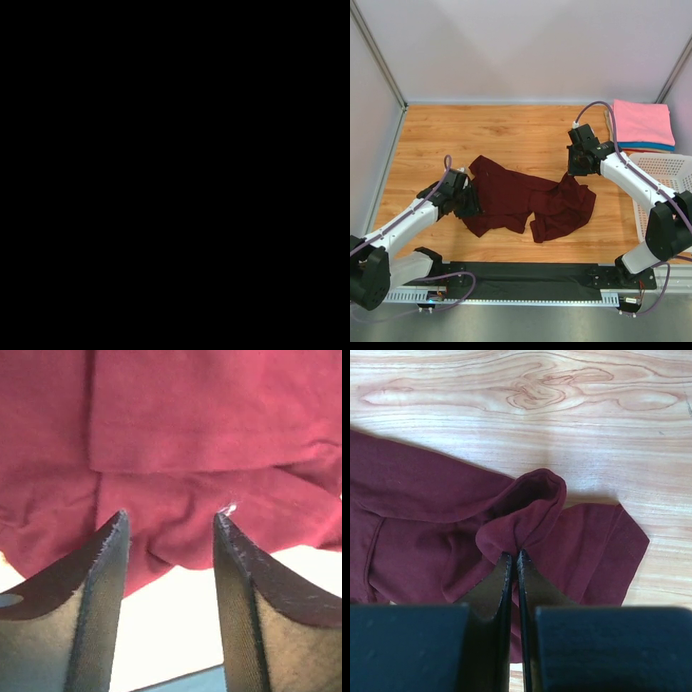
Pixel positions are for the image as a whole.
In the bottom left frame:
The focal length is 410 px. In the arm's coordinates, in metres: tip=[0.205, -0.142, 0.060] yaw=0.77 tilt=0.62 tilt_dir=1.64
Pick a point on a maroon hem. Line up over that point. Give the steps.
Maroon hem: at (187, 451)
Going straight down, the gripper lands at: (127, 475)
Gap right in the image ~ 0.027 m
Gap up in the image ~ 0.010 m
Image right, in the arm's axes = (cos(yaw), sin(yaw)) = (cos(0.77), sin(0.77)) = (0.718, 0.696)
Image up, in the arm's axes = (-sin(yaw), cos(yaw)) = (-0.696, 0.718)
Move = gap right * image right + gap up * image up = 0.027 * (0.718, 0.696) + 0.010 * (-0.696, 0.718) = (0.012, 0.026) m
Goal = tip + move = (0.205, -0.142) + (0.012, 0.026) = (0.217, -0.116) m
Length of the move = sqrt(0.012**2 + 0.026**2) = 0.029 m
Lined up before moving (within 0.02 m)? 0.029 >= 0.02, so no
